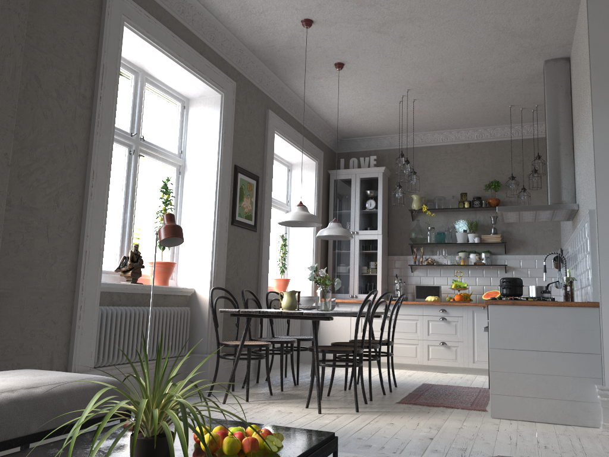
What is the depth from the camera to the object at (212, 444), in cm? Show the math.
Edge pixels: (207, 433), (216, 451)
Actual span across the view ≈ 6.5 cm
Span in pixels = √((216 − 207)² + (451 − 433)²) = 20 px
Focal length ≈ 530 px
Depth = focal length × actual span ÷ span in pixels = 530 × 6.5 ÷ 20 = 172.2 cm
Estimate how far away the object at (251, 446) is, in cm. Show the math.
Edge pixels: (250, 436), (250, 454)
Actual span across the view ≈ 6.0 cm
Span in pixels = 454 − 436 = 18 px
Depth = focal length × actual span ÷ span in pixels = 530 × 6.0 ÷ 18 = 176.7 cm
